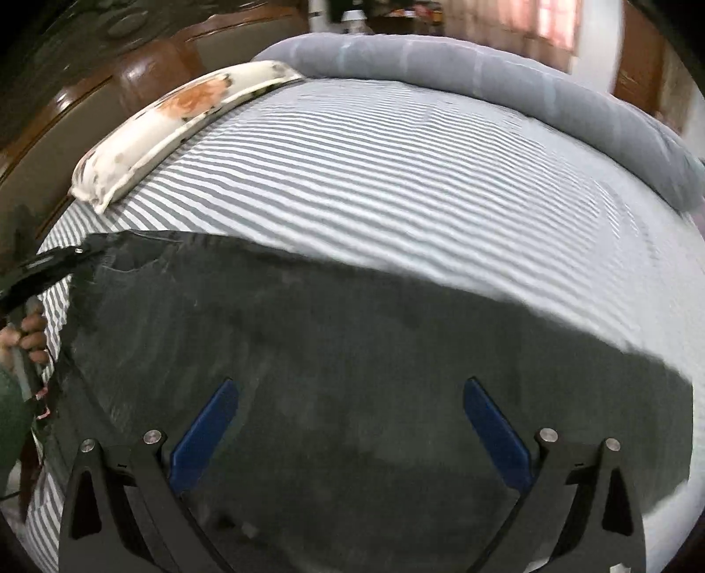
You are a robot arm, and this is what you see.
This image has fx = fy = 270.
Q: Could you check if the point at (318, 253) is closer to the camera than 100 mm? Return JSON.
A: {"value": false}
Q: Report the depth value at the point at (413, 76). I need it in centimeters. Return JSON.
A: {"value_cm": 51}
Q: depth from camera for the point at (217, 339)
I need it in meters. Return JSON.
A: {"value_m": 0.19}
